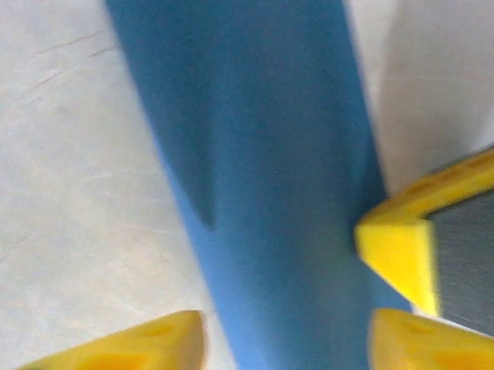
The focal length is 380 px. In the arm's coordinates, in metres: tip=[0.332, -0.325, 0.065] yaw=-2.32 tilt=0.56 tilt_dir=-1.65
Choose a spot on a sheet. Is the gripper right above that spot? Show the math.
Sheet: pixel (260, 194)
Spot straight below the gripper: (233, 278)
Offset right in the image: about 0.010 m
Offset up in the image: about 0.028 m
Image right, in the arm's axes = (cos(yaw), sin(yaw)) = (cos(-2.32), sin(-2.32)) = (-0.681, -0.732)
Image up, in the arm's axes = (-sin(yaw), cos(yaw)) = (0.732, -0.681)
Move = offset right * image right + offset up * image up = 0.010 * (-0.681, -0.732) + 0.028 * (0.732, -0.681) = (0.014, -0.026) m
Target = tip + move = (0.332, -0.325) + (0.014, -0.026) = (0.346, -0.351) m
Distance to move = sqrt(0.014^2 + (-0.026)^2) = 0.030 m
Lined up (within 0.02 m)? 0.030 >= 0.02, so no
